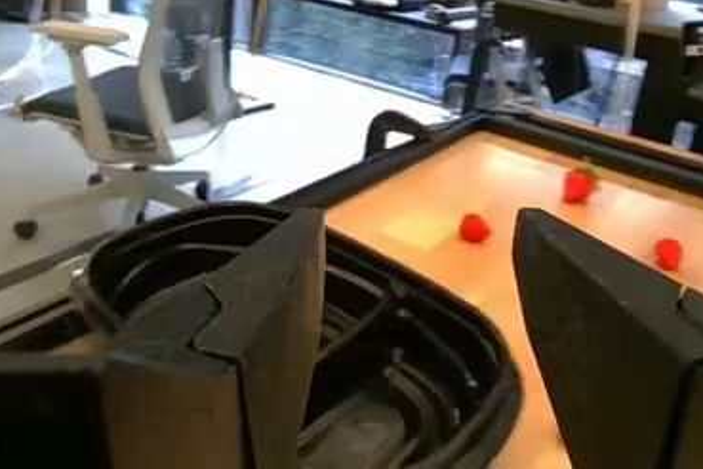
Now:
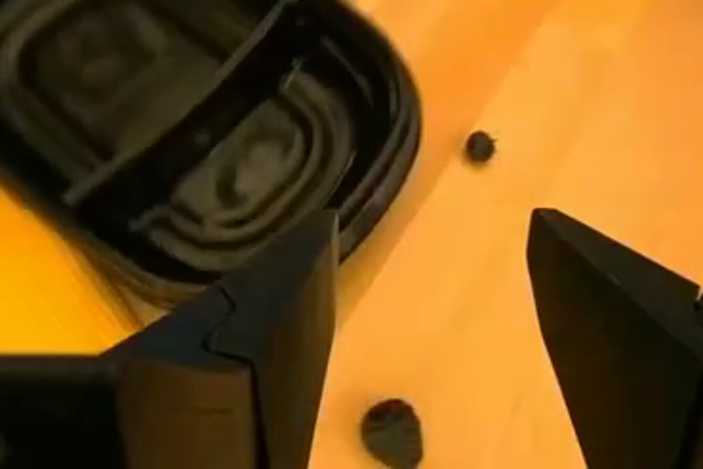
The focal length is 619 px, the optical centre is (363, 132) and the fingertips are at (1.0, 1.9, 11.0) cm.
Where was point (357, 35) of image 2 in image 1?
[458, 315]
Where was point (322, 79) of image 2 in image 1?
[421, 366]
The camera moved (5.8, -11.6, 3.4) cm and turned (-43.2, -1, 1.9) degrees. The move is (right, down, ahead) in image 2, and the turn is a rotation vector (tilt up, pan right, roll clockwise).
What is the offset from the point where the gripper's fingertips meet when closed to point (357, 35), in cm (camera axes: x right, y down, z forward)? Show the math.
Same point in image 1: (458, 315)
Lens distortion: small
With the camera's turn undone = (458, 315) rotated by (43.2, 1, -1.9) degrees = (475, -184)
Parallax in y = -184 − 35 = -219 px
Pixels from centre = -184 − 132 = -316 px
Depth = (focal length × move down − pixels from centre × move ahead) / parallax = (619 × (-11.6) − (-316) × 3.4) / (-219) = (-7180.4 − (-1074.4)) / (-219) = -6106 / (-219) = 27.9 cm
Right of the camera = (x − centre x) × depth / focal length = (357 − 363) × 27.9 / 619 = -0.3 cm
Down from the camera = (y − centre y) × depth / focal length = (35 − 132) × 27.9 / 619 = -4.4 cm
From the fingertips = (right, down, depth) − fingertips = (-0.3, -4.4, 27.9) − (1.0, 1.9, 11.0) = (-1.3, -6.3, 16.9) cm
Is that point where the fingertips would close? no
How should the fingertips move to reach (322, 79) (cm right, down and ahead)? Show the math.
Same point in image 1: (421, 366)
Lens distortion: small
With the camera's turn undone = (421, 366) rotated by (43.2, 1, -1.9) degrees = (433, -127)
Parallax in y = -127 − 79 = -206 px
Pixels from centre = -127 − 132 = -259 px
Depth = (focal length × move down − pixels from centre × move ahead) / parallax = (619 × (-11.6) − (-259) × 3.4) / (-206) = (-7180.4 − (-880.6)) / (-206) = -6299.8 / (-206) = 30.6 cm
Right of the camera = (x − centre x) × depth / focal length = (322 − 363) × 30.6 / 619 = -2.0 cm
Down from the camera = (y − centre y) × depth / focal length = (79 − 132) × 30.6 / 619 = -2.6 cm
From the fingertips = (right, down, depth) − fingertips = (-2.0, -2.6, 30.6) − (1.0, 1.9, 11.0) = (-3.0, -4.5, 19.6) cm
Is that point where the fingertips would close? no
